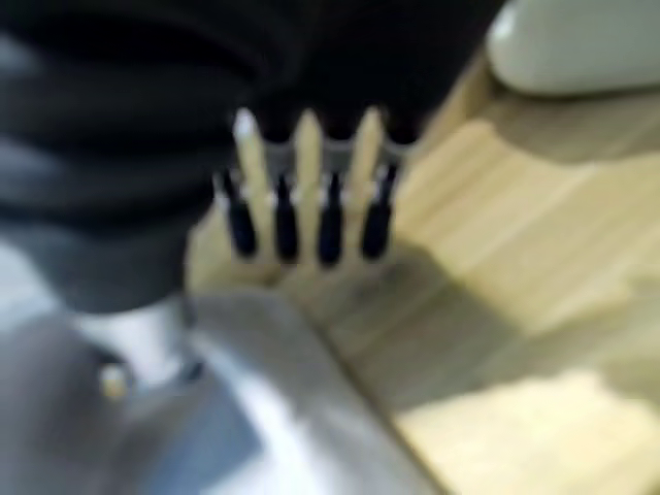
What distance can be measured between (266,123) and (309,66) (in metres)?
0.024

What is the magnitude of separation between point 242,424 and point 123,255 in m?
0.083

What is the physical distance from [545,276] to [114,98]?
0.466ft

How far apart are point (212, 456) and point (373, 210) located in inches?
4.37

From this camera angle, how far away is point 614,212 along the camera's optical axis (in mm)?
124

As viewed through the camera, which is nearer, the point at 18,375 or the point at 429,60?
the point at 429,60

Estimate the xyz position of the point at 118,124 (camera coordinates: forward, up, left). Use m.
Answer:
(0.058, 0.025, 0.035)

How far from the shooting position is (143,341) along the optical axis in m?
0.107

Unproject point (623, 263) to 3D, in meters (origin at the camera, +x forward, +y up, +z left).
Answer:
(0.114, 0.000, -0.109)

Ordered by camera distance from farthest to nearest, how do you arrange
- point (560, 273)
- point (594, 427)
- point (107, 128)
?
point (560, 273), point (594, 427), point (107, 128)

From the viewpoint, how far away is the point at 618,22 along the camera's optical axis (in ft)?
0.421

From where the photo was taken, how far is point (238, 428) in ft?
0.416

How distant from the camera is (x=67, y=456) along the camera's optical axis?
0.382 feet

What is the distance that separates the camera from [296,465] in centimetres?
10.1

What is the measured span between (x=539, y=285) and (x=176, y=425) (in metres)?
0.152

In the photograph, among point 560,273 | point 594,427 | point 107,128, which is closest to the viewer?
point 107,128

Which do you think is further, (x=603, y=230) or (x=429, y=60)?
(x=603, y=230)

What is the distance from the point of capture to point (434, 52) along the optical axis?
2.69 inches

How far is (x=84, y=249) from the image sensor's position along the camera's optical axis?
0.074 m

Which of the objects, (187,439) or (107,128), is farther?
(187,439)

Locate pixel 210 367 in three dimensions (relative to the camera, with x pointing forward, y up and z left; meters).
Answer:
(0.133, -0.042, 0.042)

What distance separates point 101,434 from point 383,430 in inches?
4.17

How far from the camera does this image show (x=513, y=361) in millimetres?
114
